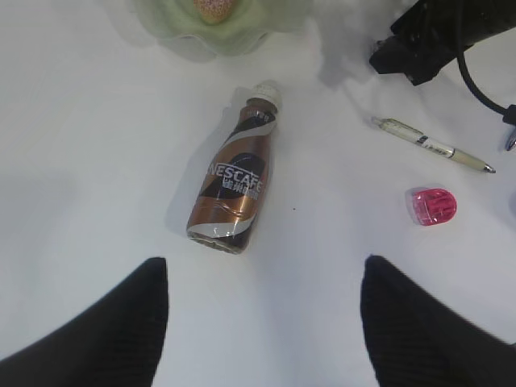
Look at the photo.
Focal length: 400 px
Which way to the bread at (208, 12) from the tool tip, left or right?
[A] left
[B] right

[A] left

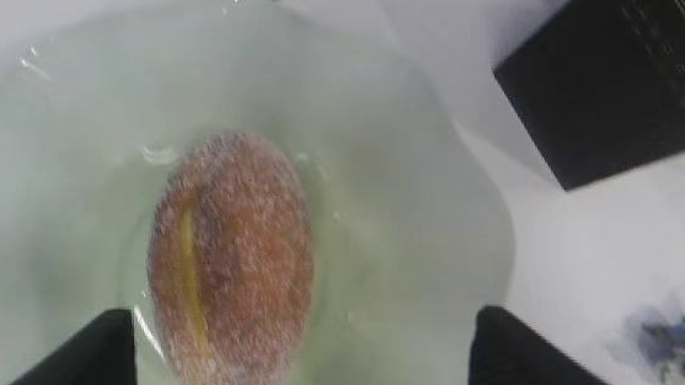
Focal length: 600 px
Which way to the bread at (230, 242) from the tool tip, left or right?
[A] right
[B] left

[B] left

